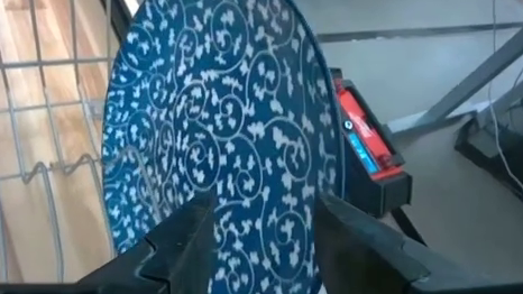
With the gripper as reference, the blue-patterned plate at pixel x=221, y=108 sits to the left.
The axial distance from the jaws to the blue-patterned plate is 3 inches.
